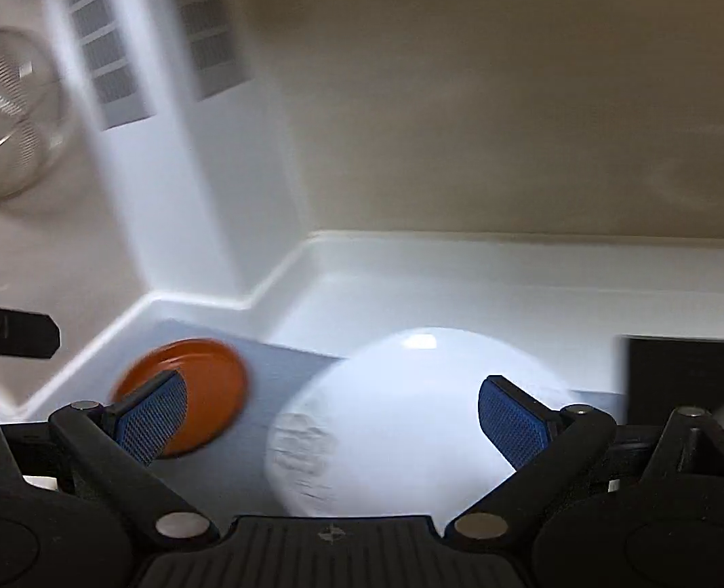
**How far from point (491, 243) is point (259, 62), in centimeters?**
~31.6 cm

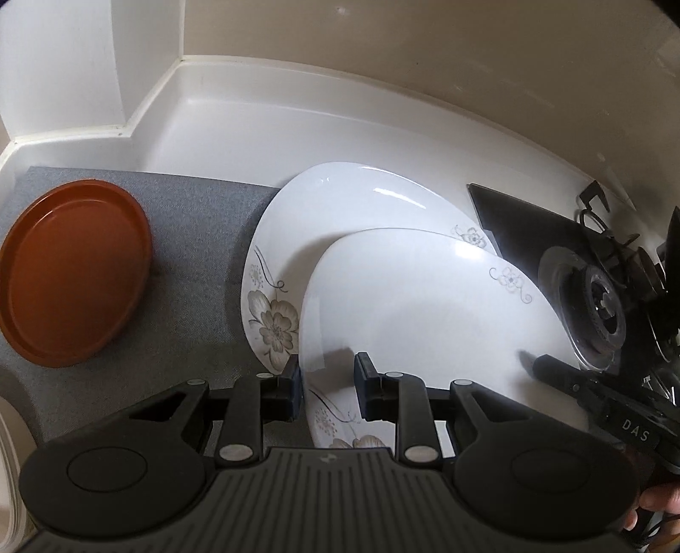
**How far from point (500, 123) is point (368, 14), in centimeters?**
~24.1 cm

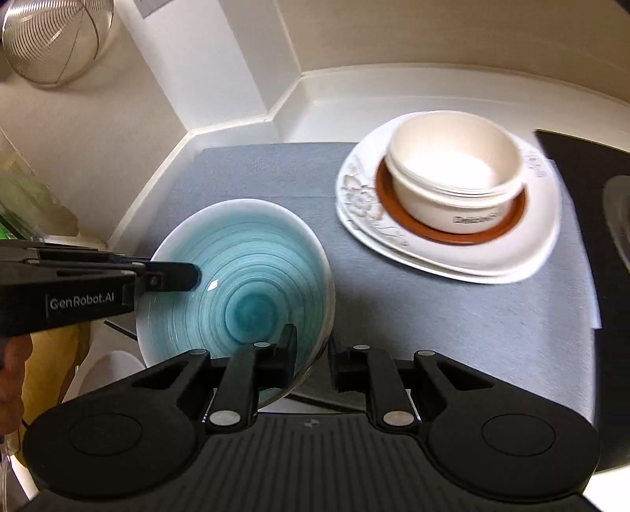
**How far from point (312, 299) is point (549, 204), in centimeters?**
~23.2 cm

